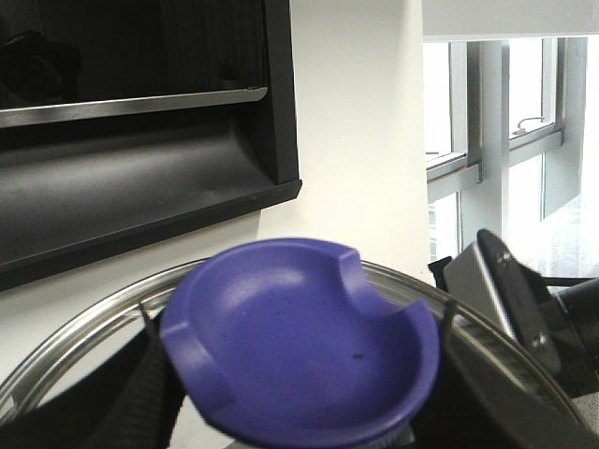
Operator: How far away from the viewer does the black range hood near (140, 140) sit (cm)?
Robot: ~44.2 centimetres.
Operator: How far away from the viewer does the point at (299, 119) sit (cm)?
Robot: ~62.2 centimetres.
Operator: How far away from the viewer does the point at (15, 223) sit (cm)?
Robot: ~34.9 centimetres.
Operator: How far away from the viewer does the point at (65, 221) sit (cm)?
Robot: ~37.3 centimetres.
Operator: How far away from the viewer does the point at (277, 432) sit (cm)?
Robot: ~9.0 centimetres.
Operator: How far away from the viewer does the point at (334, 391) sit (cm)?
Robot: ~10.2 centimetres.
